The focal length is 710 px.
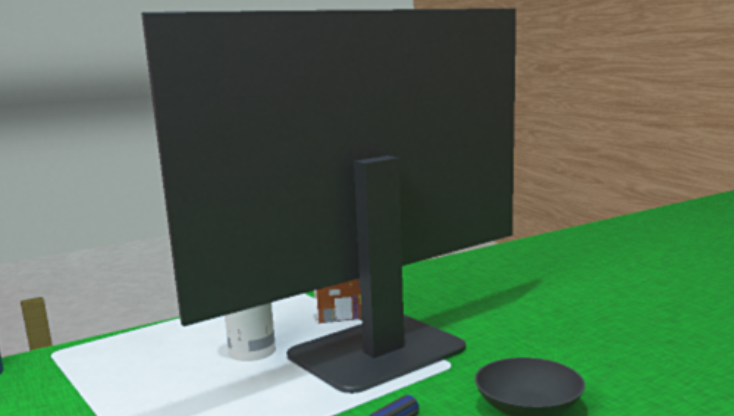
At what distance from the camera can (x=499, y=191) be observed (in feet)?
3.61

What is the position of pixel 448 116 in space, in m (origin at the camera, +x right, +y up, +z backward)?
(0.116, 0.128, -1.011)

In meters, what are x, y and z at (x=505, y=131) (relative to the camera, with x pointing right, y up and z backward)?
(0.212, 0.116, -1.087)

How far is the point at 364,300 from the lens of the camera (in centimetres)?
95.6

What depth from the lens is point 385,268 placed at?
949 millimetres

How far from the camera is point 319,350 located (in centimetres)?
99.5

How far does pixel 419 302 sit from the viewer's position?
1.20 metres

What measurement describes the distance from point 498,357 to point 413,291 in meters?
0.30

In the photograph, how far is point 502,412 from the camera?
805mm

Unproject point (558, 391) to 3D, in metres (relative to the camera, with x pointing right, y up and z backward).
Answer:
(0.234, -0.224, -0.849)

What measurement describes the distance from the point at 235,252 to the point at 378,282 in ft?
0.68

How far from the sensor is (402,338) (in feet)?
3.24

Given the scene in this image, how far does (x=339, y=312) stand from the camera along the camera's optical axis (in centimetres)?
112.0

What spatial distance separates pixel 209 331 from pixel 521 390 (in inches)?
19.87

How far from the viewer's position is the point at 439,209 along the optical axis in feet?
3.38

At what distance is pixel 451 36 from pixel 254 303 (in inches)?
17.86
